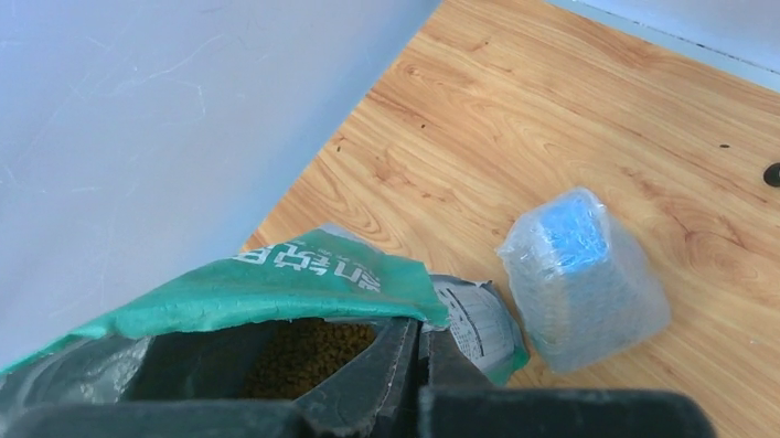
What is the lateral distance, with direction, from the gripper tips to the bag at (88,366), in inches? Left 4.3 inches.
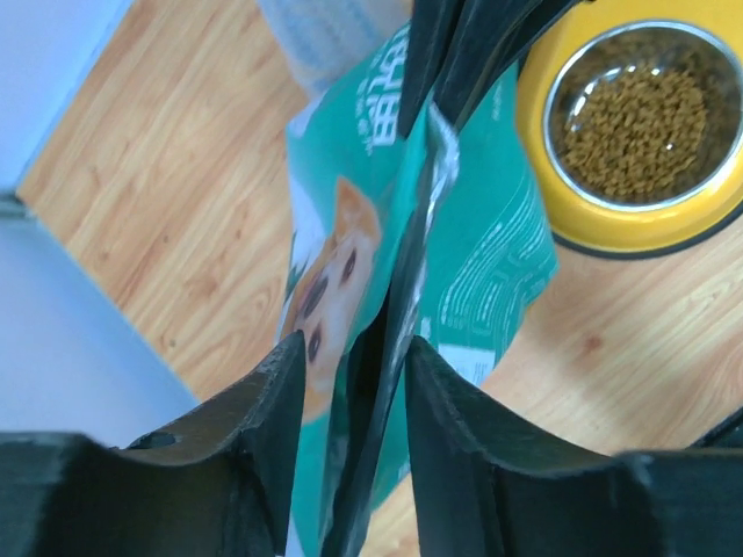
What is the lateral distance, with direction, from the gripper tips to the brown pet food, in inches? Right 8.6 inches.
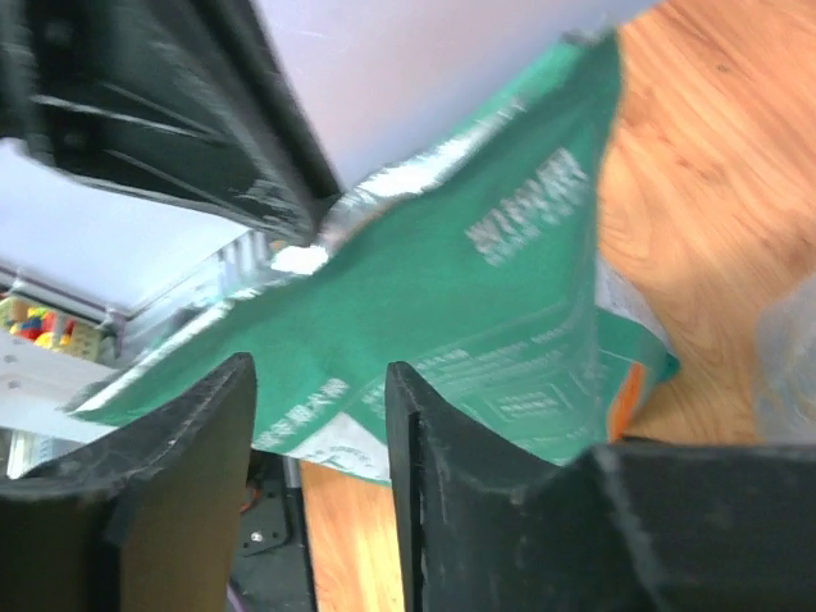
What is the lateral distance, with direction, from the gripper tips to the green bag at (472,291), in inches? Right 2.0 inches.
